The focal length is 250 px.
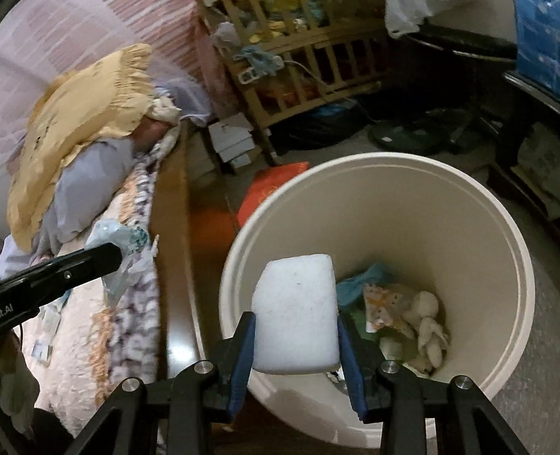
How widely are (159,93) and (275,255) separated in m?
0.551

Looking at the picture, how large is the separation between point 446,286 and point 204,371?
33.9 centimetres

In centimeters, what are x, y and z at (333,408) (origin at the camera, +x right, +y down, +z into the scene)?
(3.9, 13.3, 14.8)

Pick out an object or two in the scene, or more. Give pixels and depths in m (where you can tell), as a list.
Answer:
- white foam block (295,313): 0.111 m
- wrapper (122,249): 0.136 m
- orange box (268,190)

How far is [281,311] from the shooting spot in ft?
0.375

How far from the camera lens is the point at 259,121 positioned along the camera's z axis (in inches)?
38.81

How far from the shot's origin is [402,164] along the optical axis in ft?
0.788

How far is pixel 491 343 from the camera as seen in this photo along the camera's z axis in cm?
13.6

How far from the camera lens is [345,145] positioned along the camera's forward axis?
3.531ft

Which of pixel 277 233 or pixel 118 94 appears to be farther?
pixel 118 94

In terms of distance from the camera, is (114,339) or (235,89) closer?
(114,339)

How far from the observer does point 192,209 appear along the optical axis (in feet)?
1.172

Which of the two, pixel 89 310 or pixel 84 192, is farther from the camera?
pixel 84 192

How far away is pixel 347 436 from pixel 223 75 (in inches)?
61.32

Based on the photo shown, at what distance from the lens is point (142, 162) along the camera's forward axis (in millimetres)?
467

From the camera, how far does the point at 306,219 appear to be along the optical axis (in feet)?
0.936

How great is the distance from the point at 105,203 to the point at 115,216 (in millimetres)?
115

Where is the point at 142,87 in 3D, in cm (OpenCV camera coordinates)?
(-31.1, -32.5, 44.3)
